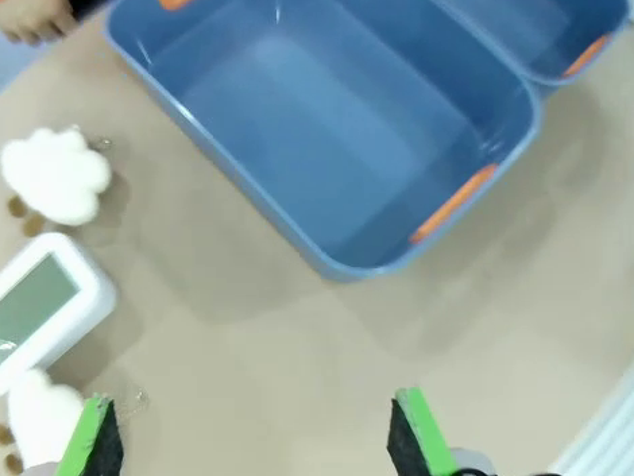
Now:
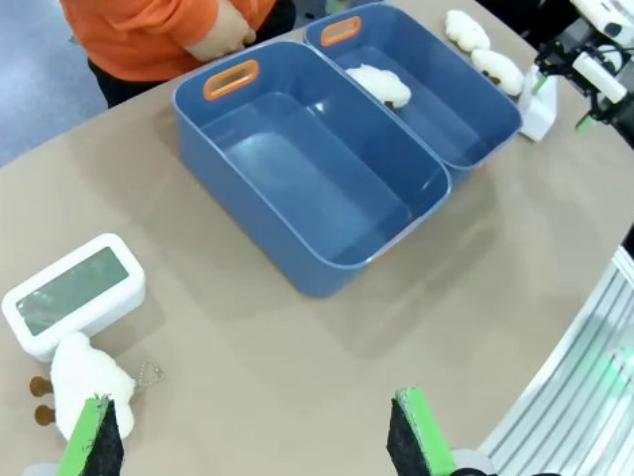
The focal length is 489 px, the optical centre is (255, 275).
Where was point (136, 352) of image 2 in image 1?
[113, 374]
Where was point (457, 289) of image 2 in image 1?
[544, 250]
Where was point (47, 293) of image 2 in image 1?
out of view
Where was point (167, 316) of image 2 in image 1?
[146, 323]
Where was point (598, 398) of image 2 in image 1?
out of view
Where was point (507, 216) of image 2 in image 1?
[611, 135]
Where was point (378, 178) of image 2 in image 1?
[431, 90]
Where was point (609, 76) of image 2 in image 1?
out of view
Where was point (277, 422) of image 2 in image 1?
[292, 455]
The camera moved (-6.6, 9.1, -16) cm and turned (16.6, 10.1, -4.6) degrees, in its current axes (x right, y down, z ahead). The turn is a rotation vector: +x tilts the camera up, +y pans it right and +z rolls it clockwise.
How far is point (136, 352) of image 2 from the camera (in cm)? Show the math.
In image 1: (113, 374)
Lens distortion: too large to triangulate
Estimated depth ~ 47.0 cm
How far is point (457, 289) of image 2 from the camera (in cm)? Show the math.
In image 1: (544, 250)
Lens distortion: too large to triangulate
Estimated depth ~ 55.3 cm
